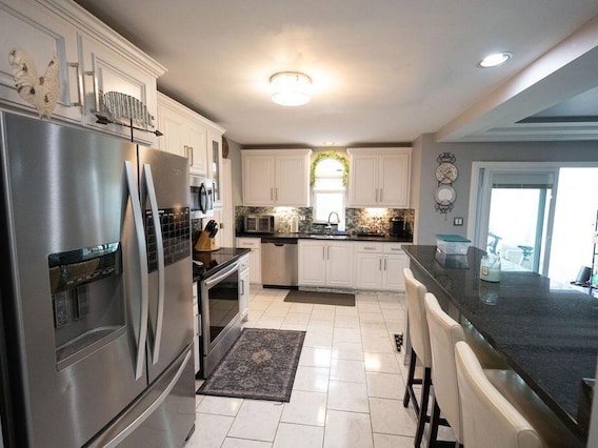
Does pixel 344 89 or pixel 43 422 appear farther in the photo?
pixel 344 89

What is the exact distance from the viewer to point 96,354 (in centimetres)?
106

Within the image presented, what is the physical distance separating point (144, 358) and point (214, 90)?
208 cm

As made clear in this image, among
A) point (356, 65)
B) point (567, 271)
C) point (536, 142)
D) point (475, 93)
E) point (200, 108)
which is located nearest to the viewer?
point (356, 65)

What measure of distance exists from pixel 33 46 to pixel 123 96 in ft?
1.18

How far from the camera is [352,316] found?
356cm

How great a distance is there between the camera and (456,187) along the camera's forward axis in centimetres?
369

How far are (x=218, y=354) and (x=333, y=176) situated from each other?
3398mm

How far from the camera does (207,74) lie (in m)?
2.04

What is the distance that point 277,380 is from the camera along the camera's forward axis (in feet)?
7.62

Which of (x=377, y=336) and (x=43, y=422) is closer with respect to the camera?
(x=43, y=422)

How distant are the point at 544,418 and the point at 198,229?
321 cm

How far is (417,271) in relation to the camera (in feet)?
8.41

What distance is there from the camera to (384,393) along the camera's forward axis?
2.14 meters

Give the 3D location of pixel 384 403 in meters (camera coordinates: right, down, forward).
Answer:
(0.67, 1.39, 2.04)

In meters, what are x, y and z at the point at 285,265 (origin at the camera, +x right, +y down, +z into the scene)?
(-0.21, 0.70, 4.53)

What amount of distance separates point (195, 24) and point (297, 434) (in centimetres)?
256

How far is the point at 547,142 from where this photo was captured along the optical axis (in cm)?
347

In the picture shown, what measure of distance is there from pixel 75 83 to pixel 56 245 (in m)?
0.86

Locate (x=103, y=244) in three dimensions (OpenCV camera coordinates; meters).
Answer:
(-0.73, 0.08, 1.05)

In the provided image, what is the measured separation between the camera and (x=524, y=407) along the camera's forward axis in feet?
3.34

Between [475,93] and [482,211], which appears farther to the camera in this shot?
[482,211]

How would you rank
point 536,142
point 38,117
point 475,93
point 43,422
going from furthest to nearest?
point 536,142 → point 475,93 → point 38,117 → point 43,422
